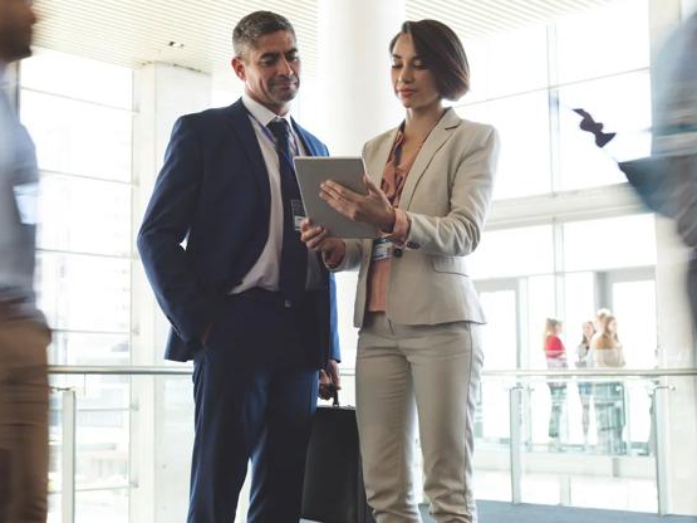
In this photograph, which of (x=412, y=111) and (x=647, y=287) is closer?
(x=412, y=111)

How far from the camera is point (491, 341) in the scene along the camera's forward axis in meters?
17.5

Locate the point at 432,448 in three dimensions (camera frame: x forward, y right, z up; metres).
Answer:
(2.87, 0.22, -0.48)

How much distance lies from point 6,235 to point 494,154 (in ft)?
4.94

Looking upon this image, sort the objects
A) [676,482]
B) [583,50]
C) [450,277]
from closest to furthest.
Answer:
[450,277] < [676,482] < [583,50]

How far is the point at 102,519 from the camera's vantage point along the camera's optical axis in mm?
5123

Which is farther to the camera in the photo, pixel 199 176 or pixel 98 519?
pixel 98 519

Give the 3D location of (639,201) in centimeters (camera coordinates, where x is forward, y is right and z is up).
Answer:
(221, 57, 12)

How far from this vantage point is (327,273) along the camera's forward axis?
127 inches

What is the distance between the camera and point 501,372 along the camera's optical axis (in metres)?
6.11

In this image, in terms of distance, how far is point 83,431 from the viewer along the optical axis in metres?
4.62

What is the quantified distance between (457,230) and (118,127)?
533 inches

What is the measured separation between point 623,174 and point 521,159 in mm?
14001

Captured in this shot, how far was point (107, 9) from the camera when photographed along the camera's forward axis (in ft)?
42.2

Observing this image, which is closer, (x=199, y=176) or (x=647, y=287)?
(x=199, y=176)

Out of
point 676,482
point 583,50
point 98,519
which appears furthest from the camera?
point 583,50

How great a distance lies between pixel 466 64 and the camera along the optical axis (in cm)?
309

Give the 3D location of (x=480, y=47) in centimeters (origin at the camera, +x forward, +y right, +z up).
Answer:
(1631, 191, 312)

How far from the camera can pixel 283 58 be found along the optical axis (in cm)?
320

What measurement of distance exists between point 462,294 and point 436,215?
0.24m

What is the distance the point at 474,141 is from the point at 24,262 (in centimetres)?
142

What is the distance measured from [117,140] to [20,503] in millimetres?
14262

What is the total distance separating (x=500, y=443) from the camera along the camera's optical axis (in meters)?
7.19
